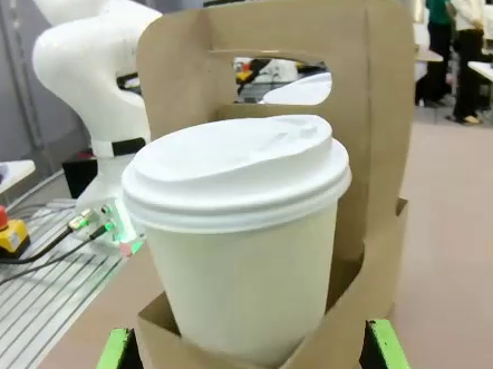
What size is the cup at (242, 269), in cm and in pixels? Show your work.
Actual size ≈ 10.0 cm
Edge pixels: (232, 119), (249, 362)
Size in pixels = sqrt((249 - 232)^2 + (362 - 119)^2) = 244 px
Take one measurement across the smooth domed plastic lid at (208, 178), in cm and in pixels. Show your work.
Actual size ≈ 7.9 cm
Edge pixels: (123, 188), (348, 163)
Size in pixels = sqrt((348 - 123)^2 + (188 - 163)^2) = 226 px
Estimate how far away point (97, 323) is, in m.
0.331
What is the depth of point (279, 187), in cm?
12.5
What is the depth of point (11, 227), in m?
0.726
